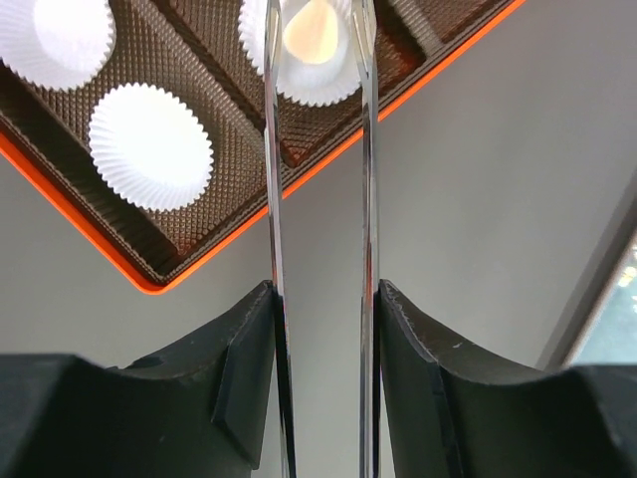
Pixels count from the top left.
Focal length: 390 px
<question>If the robot shifts sideways to the camera's left, does it go toward or away from the brown waffle-textured insert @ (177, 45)?</question>
<answer>toward</answer>
<question>Should a person facing the camera turn right to look at the white paper cup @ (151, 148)?</question>
<answer>yes</answer>
